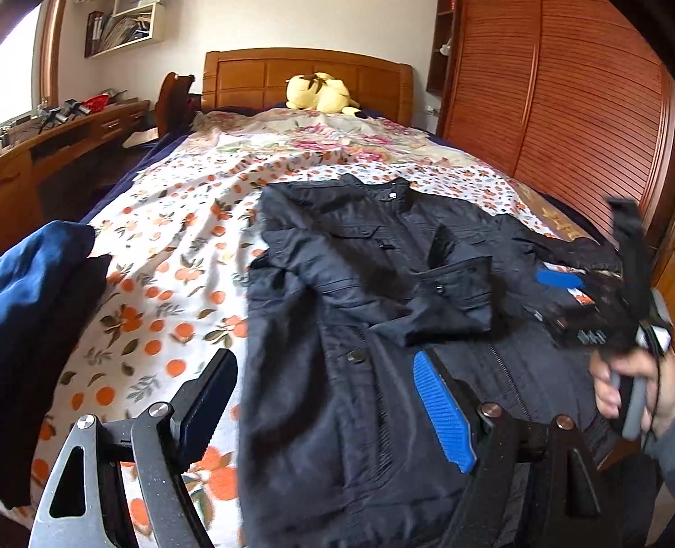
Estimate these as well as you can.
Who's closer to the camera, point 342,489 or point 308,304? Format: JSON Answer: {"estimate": "point 342,489"}
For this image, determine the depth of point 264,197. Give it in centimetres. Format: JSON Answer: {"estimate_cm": 43.6}
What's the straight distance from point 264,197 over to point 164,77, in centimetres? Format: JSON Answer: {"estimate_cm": 183.1}
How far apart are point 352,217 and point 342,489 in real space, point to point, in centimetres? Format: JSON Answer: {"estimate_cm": 42.1}
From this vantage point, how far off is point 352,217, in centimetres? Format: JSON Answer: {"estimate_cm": 48.6}
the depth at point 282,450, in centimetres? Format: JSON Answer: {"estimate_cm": 15.2}
